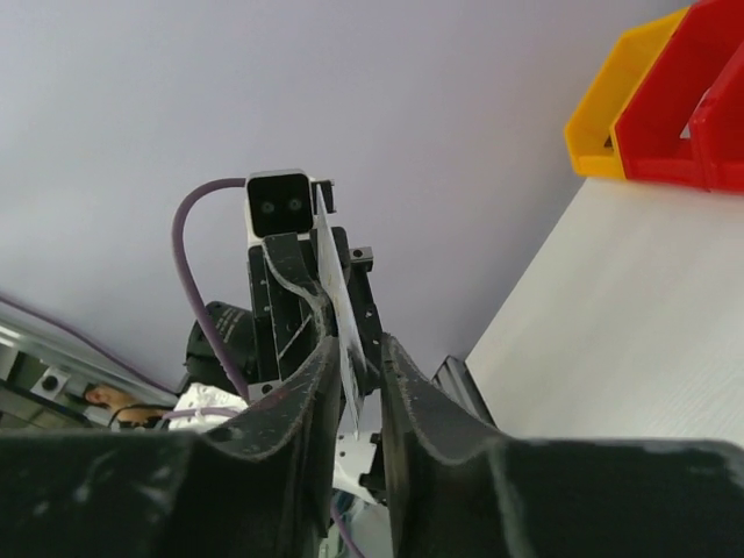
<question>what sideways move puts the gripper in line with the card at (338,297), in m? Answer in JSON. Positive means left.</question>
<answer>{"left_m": 0.010}</answer>
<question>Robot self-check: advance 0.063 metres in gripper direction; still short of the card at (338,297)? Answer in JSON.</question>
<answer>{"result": false}</answer>
